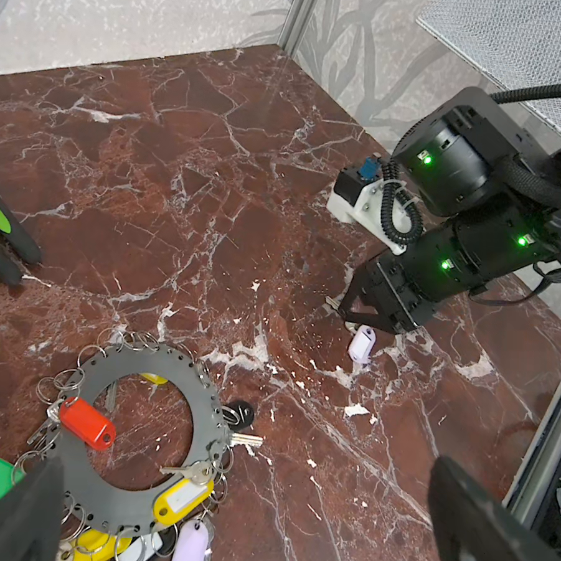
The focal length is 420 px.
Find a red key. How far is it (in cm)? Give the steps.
Pixel: (88, 424)
Edge pixels: (61, 403), (113, 443)
Apparent size = √((113 - 61)² + (443 - 403)²) = 66 px
Real size ≈ 5.0 cm
Depth = focal length × real size / apparent size = 420 × 5.0 / 66 = 31.8 cm
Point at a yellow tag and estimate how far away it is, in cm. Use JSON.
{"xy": [187, 494], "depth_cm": 31.9}
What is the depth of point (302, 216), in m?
0.57
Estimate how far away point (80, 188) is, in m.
0.47
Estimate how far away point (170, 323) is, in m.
0.41
